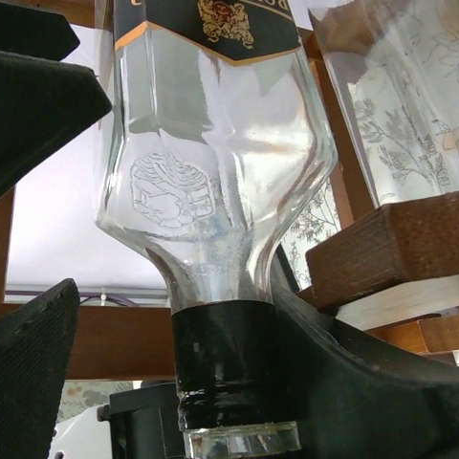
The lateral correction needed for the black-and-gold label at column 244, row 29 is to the right.
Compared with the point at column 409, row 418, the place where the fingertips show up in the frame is higher.
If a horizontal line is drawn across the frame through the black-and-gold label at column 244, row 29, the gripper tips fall below it.
